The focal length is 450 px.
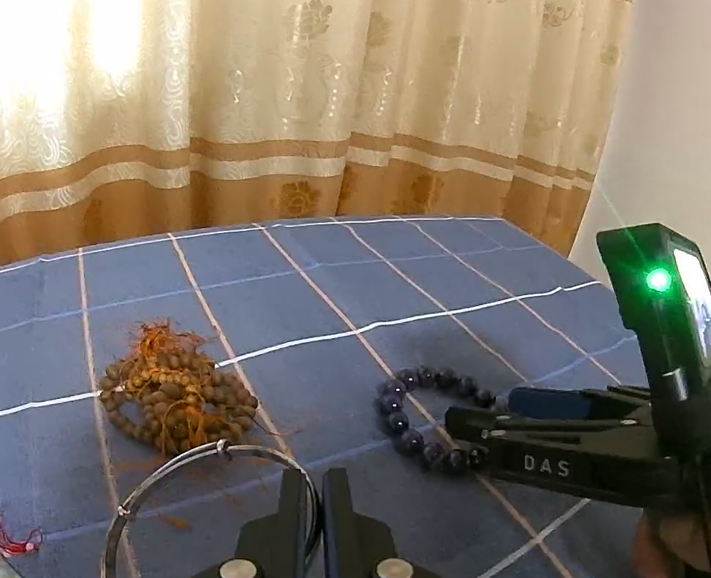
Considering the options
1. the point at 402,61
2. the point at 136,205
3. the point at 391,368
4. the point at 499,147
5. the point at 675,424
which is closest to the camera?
the point at 675,424

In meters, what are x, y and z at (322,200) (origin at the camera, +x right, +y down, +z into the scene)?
(-0.059, -0.166, 0.831)

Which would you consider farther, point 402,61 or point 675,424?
point 402,61

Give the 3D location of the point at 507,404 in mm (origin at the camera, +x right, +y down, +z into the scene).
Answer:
(101, 72, 277)

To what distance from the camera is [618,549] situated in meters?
0.18

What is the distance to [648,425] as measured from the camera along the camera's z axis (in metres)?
0.15

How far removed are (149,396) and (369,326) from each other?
0.554ft

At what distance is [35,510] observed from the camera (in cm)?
15.1

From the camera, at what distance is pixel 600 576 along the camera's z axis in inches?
6.67

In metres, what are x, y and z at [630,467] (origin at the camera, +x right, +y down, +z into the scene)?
(0.101, 0.058, 0.131)

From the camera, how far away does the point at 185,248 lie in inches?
15.36

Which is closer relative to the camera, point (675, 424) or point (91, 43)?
point (675, 424)

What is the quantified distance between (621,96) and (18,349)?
1739 mm

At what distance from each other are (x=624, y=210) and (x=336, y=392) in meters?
1.53

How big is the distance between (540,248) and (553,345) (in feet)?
0.80

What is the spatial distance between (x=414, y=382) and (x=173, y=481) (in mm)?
155

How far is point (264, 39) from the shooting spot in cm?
67.0

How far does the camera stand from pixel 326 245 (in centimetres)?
43.9

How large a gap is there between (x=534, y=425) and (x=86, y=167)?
72.2 centimetres

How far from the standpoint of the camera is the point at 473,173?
1112 mm

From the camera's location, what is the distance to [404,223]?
53.4 cm

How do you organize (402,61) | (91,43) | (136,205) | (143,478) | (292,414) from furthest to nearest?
(402,61) > (136,205) > (91,43) > (292,414) > (143,478)

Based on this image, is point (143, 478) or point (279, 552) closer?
point (279, 552)
